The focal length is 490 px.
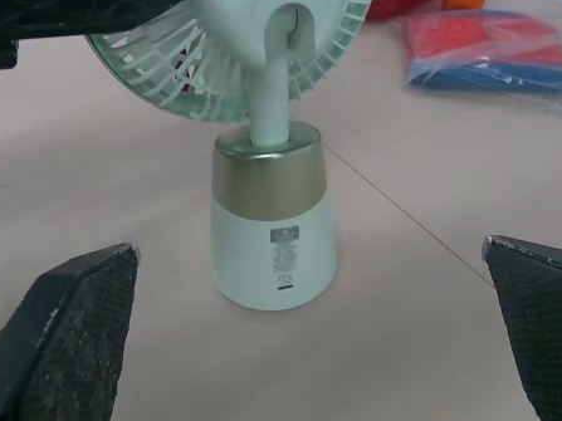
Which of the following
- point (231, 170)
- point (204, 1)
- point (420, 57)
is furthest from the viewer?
point (420, 57)

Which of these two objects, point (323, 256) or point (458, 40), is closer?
point (323, 256)

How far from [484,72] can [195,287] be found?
307 mm

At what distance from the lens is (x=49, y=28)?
175 mm

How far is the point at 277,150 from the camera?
0.24 metres

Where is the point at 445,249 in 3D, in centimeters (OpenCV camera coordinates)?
(10.5, 2.5, 31.9)

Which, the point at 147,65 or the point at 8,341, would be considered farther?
the point at 147,65

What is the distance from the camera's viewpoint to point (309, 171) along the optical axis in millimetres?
251

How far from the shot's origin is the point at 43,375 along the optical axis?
6.0 cm

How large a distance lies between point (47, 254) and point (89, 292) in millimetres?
281

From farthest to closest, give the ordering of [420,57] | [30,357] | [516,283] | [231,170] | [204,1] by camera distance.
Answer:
[420,57]
[231,170]
[204,1]
[516,283]
[30,357]

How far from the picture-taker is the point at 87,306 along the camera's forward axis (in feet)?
0.24

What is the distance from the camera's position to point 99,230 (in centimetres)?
33.7

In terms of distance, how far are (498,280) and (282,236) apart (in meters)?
0.17

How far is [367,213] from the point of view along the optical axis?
0.34 meters

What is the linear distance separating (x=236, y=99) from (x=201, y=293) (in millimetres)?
122

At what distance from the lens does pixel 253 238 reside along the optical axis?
26.2 centimetres

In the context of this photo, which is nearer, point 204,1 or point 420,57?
point 204,1

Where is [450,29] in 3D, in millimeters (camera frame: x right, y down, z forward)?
(159, -170, 469)

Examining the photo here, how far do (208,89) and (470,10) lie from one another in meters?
0.38

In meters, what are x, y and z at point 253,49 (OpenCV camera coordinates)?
(-0.011, -0.062, 0.192)

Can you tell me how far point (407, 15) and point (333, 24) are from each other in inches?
15.14

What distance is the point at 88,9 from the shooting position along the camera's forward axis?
17.6 cm
